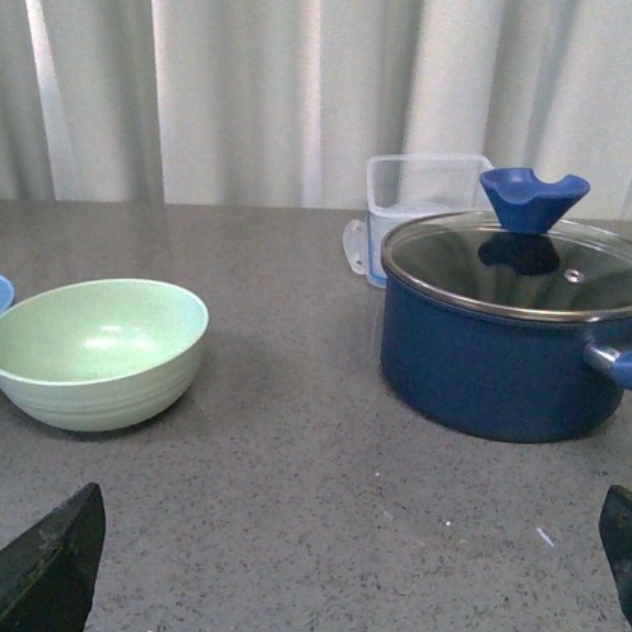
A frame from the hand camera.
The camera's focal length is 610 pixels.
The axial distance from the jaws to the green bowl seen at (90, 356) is 296 millimeters.
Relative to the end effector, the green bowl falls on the left.
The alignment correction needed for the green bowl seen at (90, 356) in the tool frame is 152 millimeters to the left and 139 millimeters down.
